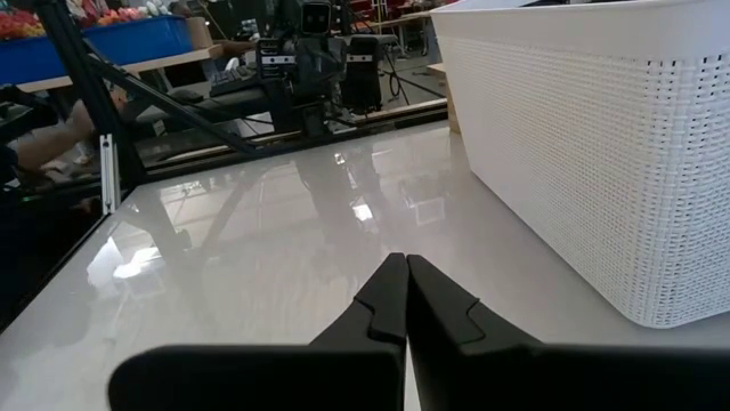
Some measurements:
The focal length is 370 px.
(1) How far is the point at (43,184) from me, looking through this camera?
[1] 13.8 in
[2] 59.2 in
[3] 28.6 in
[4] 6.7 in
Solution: 3
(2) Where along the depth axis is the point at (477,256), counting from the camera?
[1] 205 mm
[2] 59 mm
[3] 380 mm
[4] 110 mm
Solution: 3
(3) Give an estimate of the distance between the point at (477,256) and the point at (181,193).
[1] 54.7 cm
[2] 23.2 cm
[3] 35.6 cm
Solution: 1
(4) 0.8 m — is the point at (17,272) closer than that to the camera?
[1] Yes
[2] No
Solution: 1
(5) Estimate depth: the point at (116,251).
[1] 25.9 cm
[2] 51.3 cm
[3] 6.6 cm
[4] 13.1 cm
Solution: 2
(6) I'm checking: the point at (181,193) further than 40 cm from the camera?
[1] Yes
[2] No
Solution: 1
